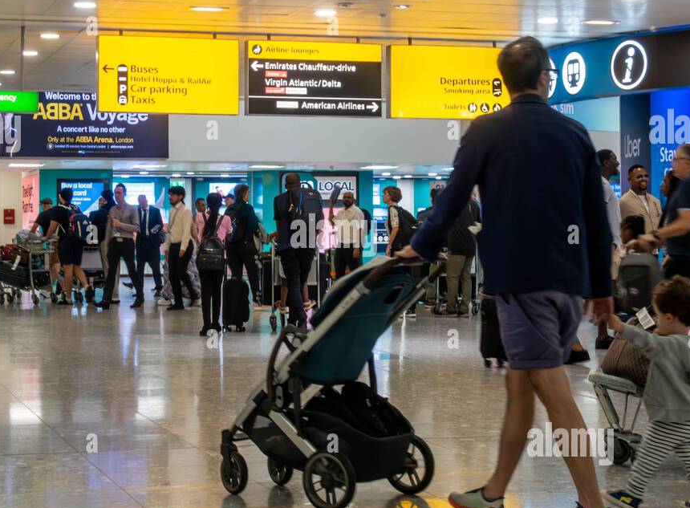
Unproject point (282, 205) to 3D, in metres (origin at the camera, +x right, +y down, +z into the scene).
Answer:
(-0.71, -0.56, 13.22)

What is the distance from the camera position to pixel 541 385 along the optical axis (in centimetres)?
428

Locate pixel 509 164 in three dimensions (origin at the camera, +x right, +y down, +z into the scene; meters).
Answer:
(0.62, -0.33, 4.33)

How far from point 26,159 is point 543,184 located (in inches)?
744

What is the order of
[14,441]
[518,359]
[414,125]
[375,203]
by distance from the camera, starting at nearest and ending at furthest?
1. [518,359]
2. [14,441]
3. [414,125]
4. [375,203]

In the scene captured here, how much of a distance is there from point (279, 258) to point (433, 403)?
22.9ft

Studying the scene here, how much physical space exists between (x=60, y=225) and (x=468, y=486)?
46.4ft

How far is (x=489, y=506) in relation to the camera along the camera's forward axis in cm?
451

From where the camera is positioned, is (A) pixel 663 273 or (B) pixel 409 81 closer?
(A) pixel 663 273

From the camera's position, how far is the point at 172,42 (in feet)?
50.1

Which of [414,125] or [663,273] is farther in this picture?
[414,125]

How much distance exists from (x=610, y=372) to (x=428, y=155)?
2263 centimetres

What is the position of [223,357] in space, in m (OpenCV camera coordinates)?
(-1.12, 0.95, 10.65)

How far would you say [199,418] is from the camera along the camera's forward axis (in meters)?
7.09

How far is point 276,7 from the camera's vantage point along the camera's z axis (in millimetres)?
14396

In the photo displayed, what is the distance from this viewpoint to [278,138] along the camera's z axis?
2752 centimetres

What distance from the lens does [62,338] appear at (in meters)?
12.6

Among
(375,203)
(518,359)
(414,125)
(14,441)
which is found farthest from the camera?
(375,203)

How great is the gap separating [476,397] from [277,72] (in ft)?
27.7

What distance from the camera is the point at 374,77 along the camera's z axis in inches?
620

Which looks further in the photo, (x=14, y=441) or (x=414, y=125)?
(x=414, y=125)

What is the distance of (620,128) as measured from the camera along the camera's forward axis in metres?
16.6

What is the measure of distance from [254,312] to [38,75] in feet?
21.5
